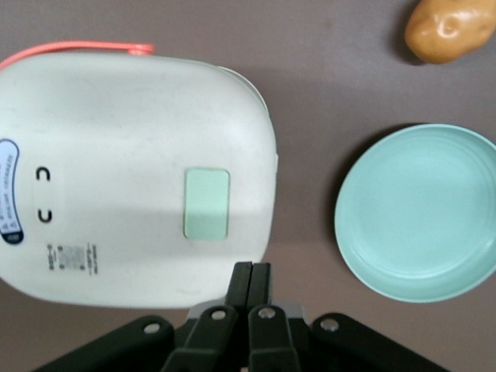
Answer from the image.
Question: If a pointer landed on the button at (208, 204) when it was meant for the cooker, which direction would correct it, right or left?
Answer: Left

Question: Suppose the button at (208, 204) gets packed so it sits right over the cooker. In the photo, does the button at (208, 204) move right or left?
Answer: Left

